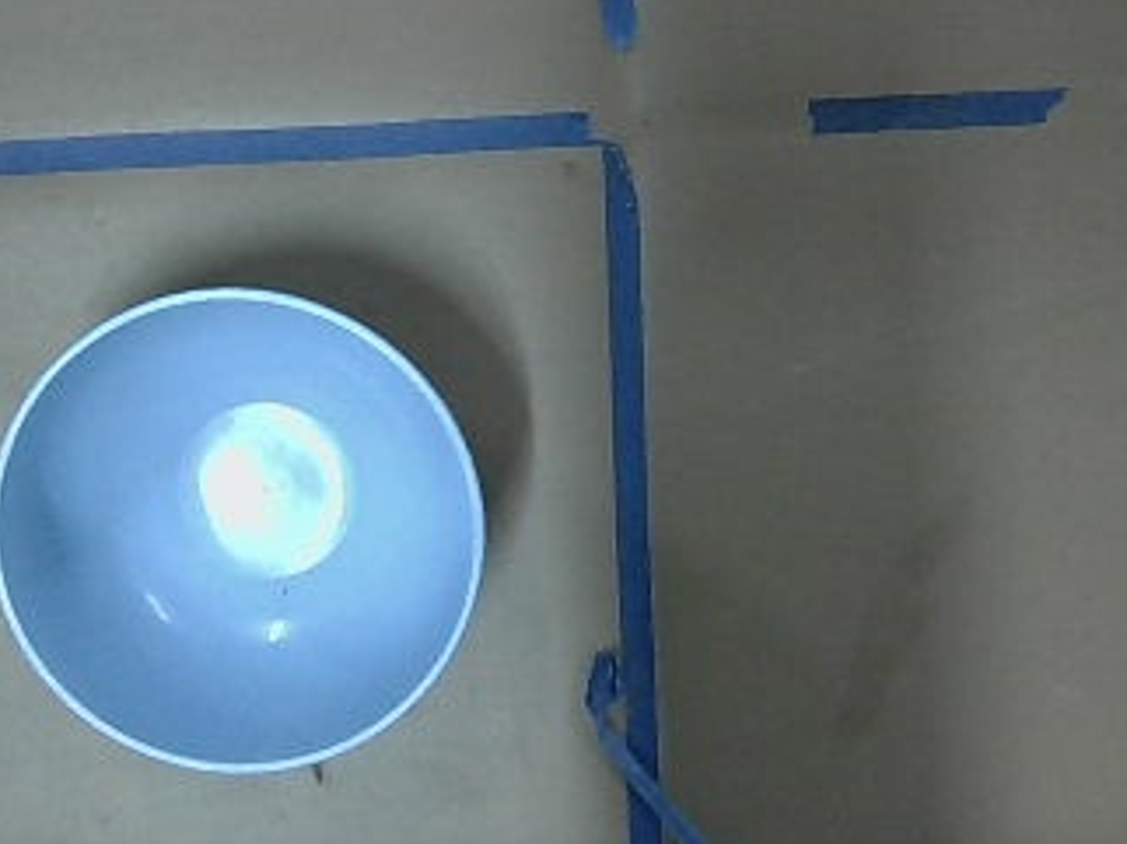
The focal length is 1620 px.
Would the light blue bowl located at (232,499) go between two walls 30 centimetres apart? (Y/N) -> Y
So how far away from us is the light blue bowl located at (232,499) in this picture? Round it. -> The light blue bowl located at (232,499) sits about 49 centimetres away.
